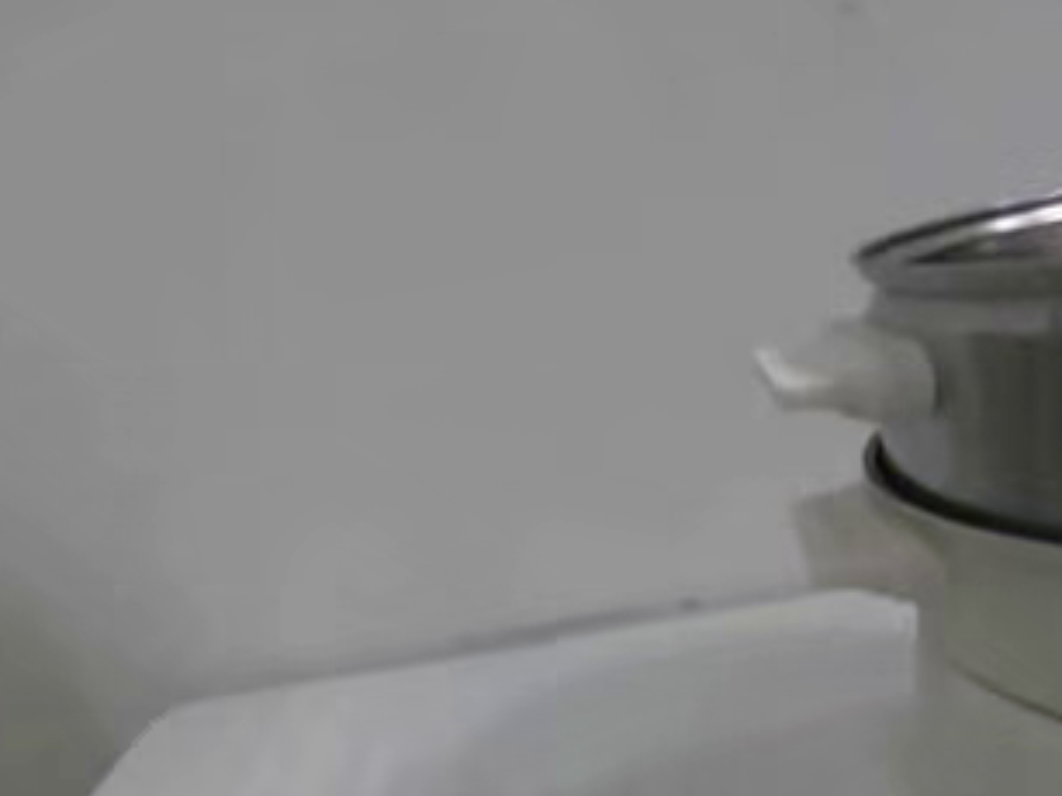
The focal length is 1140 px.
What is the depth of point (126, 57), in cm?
61.1
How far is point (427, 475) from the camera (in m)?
0.683
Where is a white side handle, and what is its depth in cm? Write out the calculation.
Pixel: (859, 372)
Edge pixels: (759, 370), (932, 370)
Size in the image = 932 - 759 = 173 px
Physical size ~ 5.2 cm
Depth = focal length * physical size / size in the image = 1140 * 5.2 / 173 = 34.3 cm
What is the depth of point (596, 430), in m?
0.675
